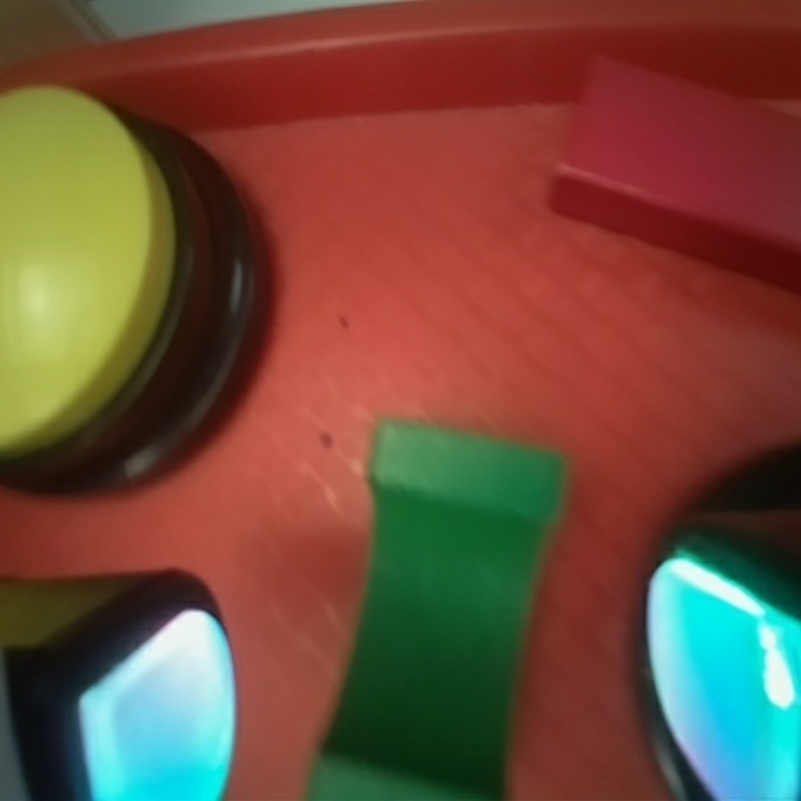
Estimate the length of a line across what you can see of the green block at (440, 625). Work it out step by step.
Actual size ≈ 2.9 cm
Edges: (363, 611), (524, 641)
Apparent size = sqrt((524 - 363)^2 + (641 - 611)^2) = 164 px
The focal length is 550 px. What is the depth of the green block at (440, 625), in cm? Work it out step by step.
Depth = focal length * actual size / apparent size = 550 * 2.9 / 164 = 9.7 cm
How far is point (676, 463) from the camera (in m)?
0.110
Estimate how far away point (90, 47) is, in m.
0.121
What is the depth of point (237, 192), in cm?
12.7
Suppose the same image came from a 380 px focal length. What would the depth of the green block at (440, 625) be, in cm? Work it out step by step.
Depth = focal length * actual size / apparent size = 380 * 2.9 / 164 = 6.7 cm
